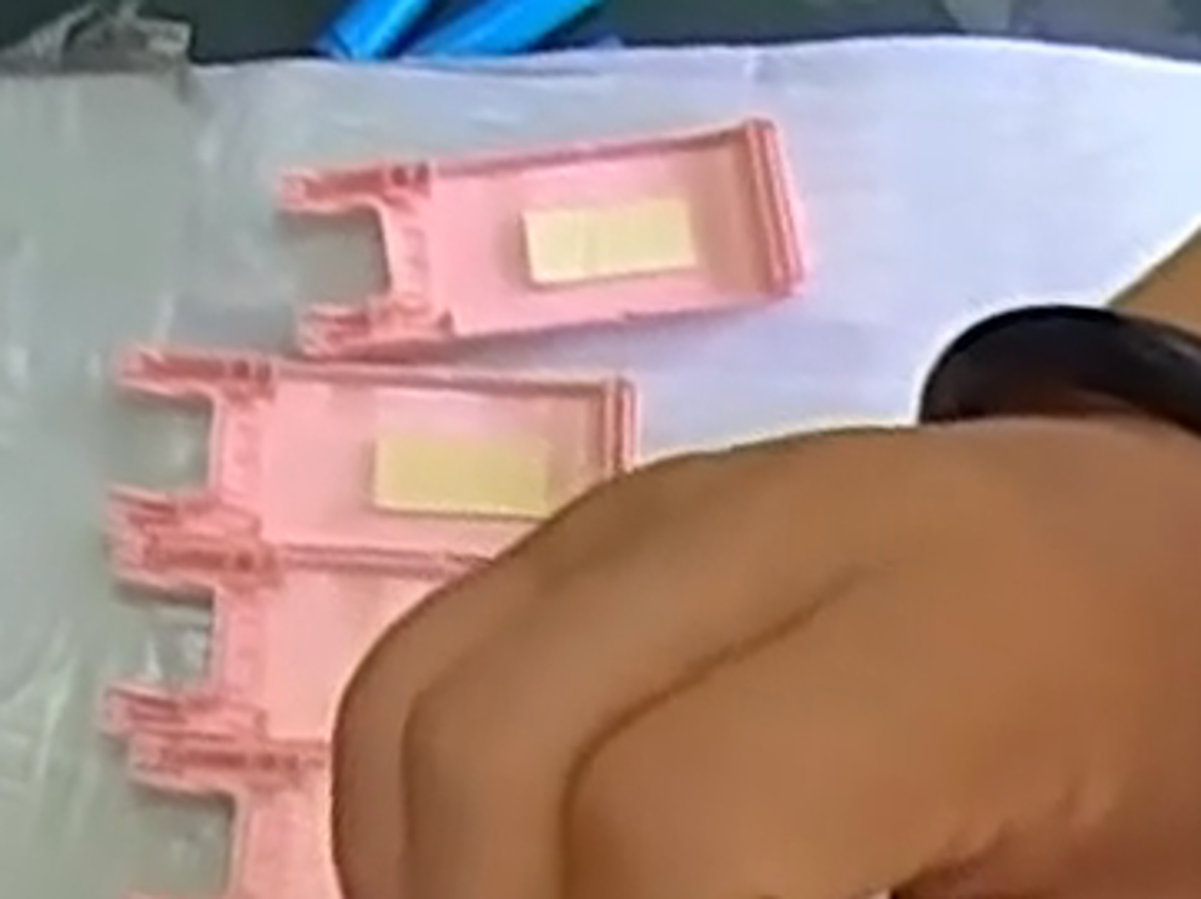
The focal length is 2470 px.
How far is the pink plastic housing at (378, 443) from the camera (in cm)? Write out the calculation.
Edges: (120, 390), (636, 423)
Physical size ≈ 10.3 cm
Size in the image = √((636 − 120)² + (423 − 390)²) = 517 px
Distance from the camera = focal length × physical size ÷ size in the image = 2470 × 10.3 ÷ 517 = 49.2 cm
